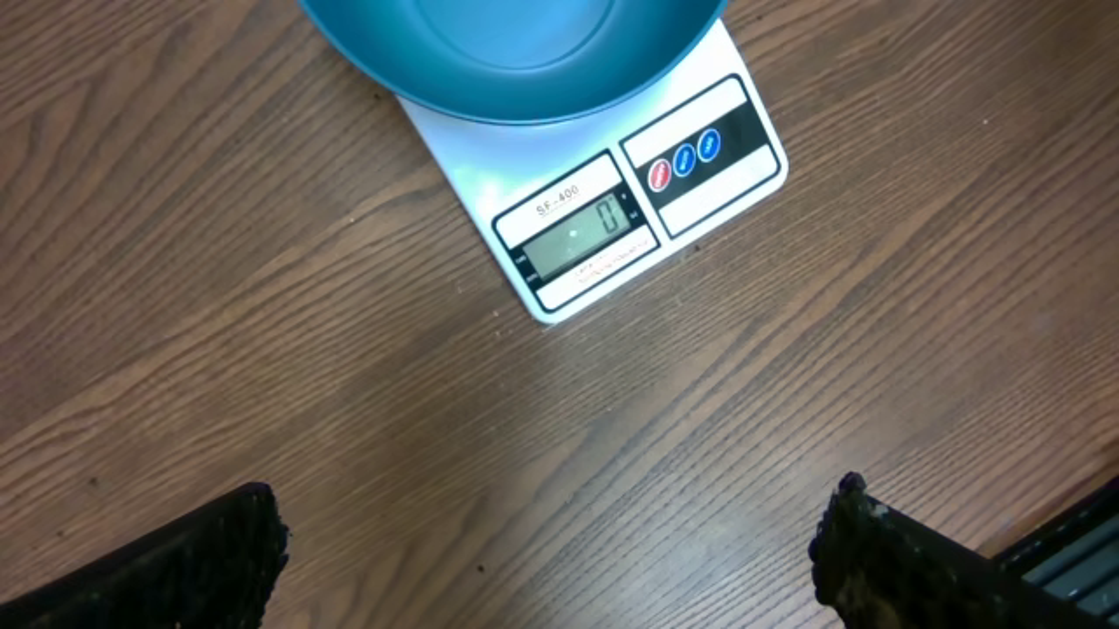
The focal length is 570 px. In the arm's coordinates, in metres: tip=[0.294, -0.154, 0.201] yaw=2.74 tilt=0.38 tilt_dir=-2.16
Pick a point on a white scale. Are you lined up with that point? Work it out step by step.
White scale: at (597, 191)
Spot straight below the gripper: (531, 348)
Offset right in the image ≈ 0.031 m
Offset up in the image ≈ 0.080 m
Image right, in the arm's axes = (cos(yaw), sin(yaw)) = (cos(2.74), sin(2.74)) = (-0.920, 0.391)
Image up, in the arm's axes = (-sin(yaw), cos(yaw)) = (-0.391, -0.920)
Move = offset right × image right + offset up × image up = 0.031 × (-0.920, 0.391) + 0.080 × (-0.391, -0.920) = (-0.060, -0.061) m
Target = tip + move = (0.294, -0.154) + (-0.060, -0.061) = (0.234, -0.215) m
Distance to move = √((-0.060)² + (-0.061)²) = 0.086 m
Lined up (within 0.02 m)? 0.086 ≥ 0.02, so no
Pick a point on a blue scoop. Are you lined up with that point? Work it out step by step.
Blue scoop: at (507, 62)
Spot straight below the gripper: (531, 348)
Offset right in the image ≈ -0.012 m
Offset up in the image ≈ 0.135 m
Image right, in the arm's axes = (cos(yaw), sin(yaw)) = (cos(2.74), sin(2.74)) = (-0.920, 0.391)
Image up, in the arm's axes = (-sin(yaw), cos(yaw)) = (-0.391, -0.920)
Move = offset right × image right + offset up × image up = -0.012 × (-0.920, 0.391) + 0.135 × (-0.391, -0.920) = (-0.042, -0.129) m
Target = tip + move = (0.294, -0.154) + (-0.042, -0.129) = (0.252, -0.283) m
Distance to move = √((-0.042)² + (-0.129)²) = 0.136 m
Lined up (within 0.02 m)? 0.136 ≥ 0.02, so no
